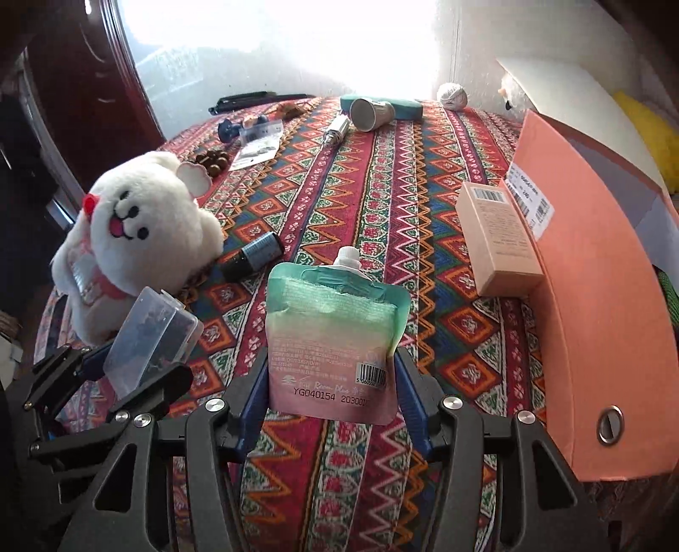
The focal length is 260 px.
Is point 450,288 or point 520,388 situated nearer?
point 520,388

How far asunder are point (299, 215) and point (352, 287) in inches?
7.38

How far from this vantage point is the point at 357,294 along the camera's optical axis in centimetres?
11.9

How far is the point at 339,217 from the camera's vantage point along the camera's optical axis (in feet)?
0.891

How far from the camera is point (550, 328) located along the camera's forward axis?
0.162m

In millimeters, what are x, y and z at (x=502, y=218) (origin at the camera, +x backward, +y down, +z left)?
(-202, -66, -159)

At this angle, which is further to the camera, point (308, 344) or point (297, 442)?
point (297, 442)

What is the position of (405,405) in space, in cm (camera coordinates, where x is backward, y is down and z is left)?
(-9.2, 4.5, -2.8)

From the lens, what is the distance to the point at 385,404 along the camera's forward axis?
111 millimetres

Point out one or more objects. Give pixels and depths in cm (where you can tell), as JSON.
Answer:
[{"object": "desk", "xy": [382, 191], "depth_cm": 29.1}, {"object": "spouted pouch", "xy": [334, 335], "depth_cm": 10.9}, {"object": "orange box", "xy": [602, 340]}]

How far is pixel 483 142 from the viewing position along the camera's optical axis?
13.86 inches

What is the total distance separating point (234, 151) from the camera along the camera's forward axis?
15.97 inches

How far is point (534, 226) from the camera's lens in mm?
198

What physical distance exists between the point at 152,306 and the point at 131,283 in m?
0.119

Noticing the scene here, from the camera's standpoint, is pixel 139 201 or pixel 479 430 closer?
pixel 479 430

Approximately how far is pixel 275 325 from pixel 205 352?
0.440ft

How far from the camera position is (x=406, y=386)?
0.092m

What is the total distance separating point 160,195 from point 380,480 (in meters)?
0.275
